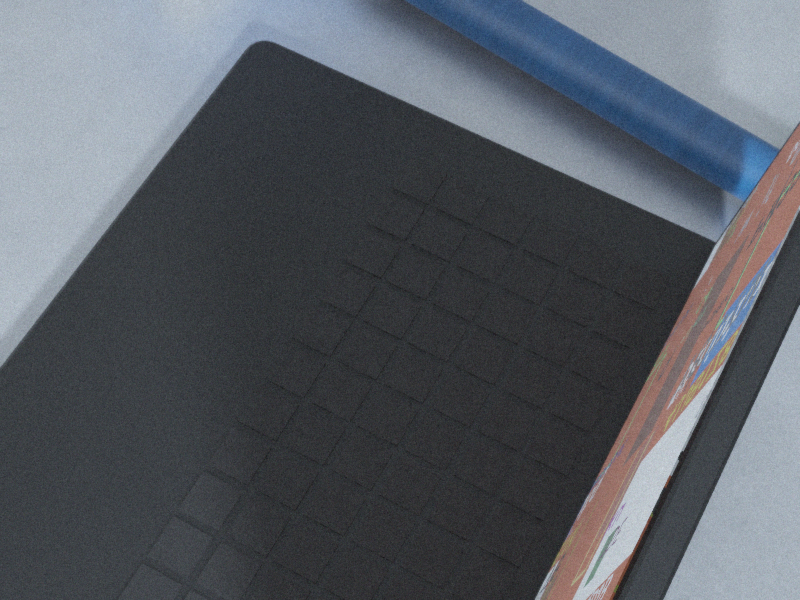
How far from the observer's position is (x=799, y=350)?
1.766 feet

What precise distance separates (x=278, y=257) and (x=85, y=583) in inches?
5.53

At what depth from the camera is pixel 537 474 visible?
1.628 ft

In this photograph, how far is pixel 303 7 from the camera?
0.614 metres

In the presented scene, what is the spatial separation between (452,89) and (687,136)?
0.329 feet

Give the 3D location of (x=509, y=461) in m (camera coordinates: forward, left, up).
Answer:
(0.498, -0.038, -0.056)

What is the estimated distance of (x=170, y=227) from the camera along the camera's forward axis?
0.543 metres

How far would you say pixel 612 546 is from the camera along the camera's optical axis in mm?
334

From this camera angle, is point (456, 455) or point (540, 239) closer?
point (456, 455)

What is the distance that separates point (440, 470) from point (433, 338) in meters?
0.052

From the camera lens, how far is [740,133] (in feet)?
1.825

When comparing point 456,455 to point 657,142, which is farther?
point 657,142

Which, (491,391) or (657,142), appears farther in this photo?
(657,142)

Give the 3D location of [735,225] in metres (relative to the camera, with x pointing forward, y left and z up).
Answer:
(0.494, -0.116, 0.026)

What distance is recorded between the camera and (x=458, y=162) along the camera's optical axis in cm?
56.2

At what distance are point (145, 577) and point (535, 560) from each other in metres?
0.131

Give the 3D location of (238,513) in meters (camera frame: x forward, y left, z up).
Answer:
(0.487, 0.055, -0.073)

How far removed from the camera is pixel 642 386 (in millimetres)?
515

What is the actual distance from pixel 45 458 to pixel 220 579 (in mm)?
77

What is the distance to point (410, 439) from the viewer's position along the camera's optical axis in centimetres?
50.2

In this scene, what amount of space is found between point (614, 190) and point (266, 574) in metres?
0.211
